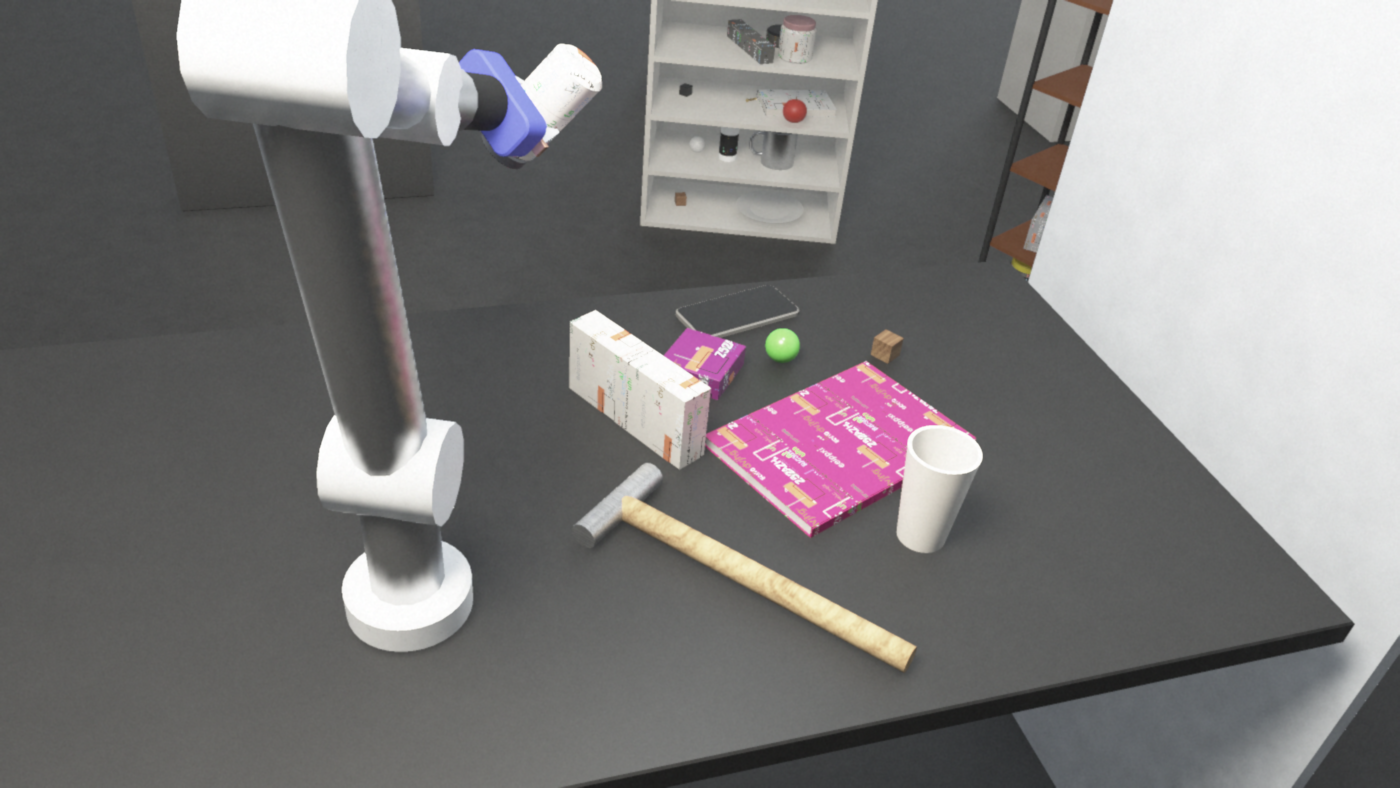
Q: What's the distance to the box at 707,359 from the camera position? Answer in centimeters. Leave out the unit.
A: 123.5
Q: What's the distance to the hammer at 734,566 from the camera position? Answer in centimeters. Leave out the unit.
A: 99.3
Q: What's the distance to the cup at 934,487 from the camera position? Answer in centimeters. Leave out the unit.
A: 99.6
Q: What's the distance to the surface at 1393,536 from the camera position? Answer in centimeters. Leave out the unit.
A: 104.0
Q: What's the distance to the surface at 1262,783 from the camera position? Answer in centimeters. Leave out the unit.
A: 124.2
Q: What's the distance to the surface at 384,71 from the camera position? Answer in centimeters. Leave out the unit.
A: 61.0
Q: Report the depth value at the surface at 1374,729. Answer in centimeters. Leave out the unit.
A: 179.2
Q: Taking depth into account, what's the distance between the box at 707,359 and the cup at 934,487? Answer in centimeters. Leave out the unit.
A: 33.8
